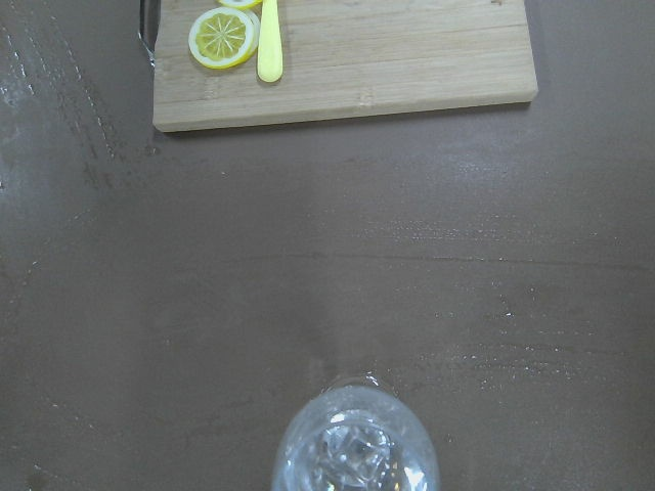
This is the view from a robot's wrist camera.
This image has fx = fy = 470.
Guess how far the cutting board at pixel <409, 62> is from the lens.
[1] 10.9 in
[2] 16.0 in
2
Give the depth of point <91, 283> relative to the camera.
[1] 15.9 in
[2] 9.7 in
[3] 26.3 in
1
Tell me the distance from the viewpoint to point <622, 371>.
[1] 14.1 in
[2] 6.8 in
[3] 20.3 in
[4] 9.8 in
1
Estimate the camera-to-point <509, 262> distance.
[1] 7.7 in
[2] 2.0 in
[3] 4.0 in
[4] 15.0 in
4
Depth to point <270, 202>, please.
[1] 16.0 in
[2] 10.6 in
1
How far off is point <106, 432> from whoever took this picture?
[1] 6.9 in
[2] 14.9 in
2
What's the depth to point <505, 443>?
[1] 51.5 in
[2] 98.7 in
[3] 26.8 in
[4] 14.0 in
4
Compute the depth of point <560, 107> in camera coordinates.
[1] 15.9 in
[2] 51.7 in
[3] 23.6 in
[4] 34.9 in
1
